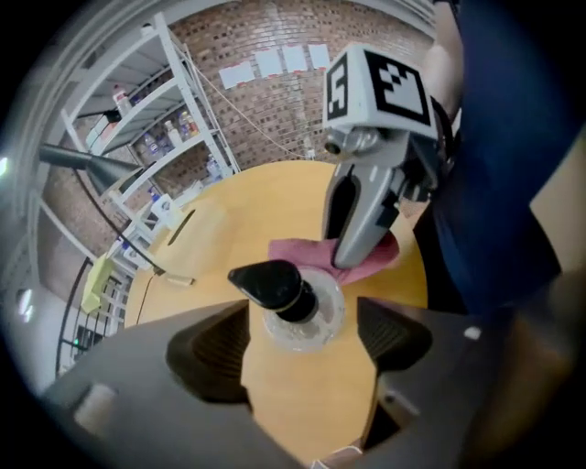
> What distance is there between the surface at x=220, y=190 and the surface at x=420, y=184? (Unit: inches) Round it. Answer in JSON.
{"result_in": 27}
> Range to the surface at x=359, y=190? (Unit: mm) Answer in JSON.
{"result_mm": 108}
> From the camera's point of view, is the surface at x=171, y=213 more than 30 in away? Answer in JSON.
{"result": false}
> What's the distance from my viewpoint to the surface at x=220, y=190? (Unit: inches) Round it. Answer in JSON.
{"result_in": 22}
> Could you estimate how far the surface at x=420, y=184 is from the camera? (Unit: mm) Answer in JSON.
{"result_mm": 104}
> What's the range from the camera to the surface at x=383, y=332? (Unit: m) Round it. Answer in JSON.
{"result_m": 0.07}
